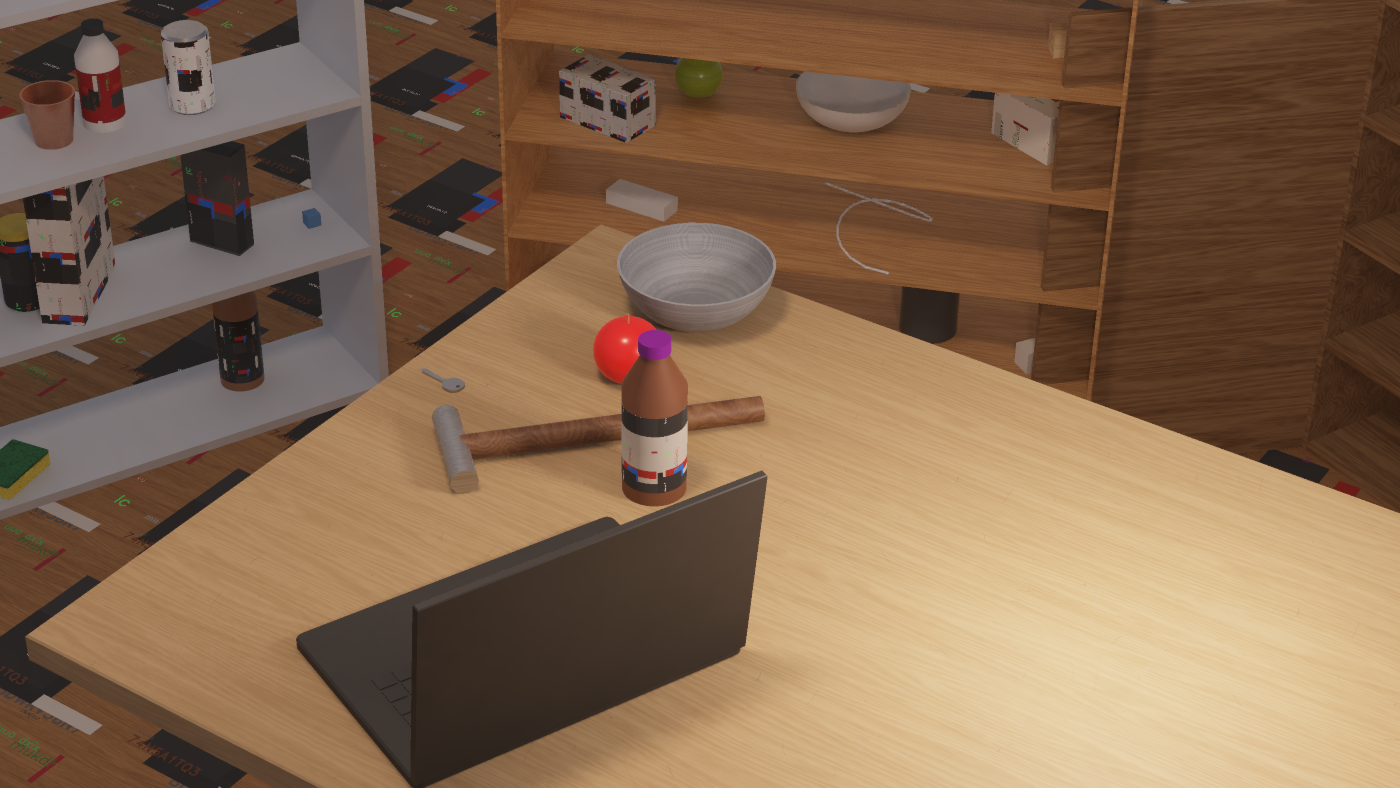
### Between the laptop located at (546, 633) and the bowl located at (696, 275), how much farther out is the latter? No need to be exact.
2 feet

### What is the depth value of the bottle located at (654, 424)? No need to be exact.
8 feet

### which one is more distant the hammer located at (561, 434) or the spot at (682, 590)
The hammer located at (561, 434)

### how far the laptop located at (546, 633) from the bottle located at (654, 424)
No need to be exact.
1 foot

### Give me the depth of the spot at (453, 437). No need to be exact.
8 feet

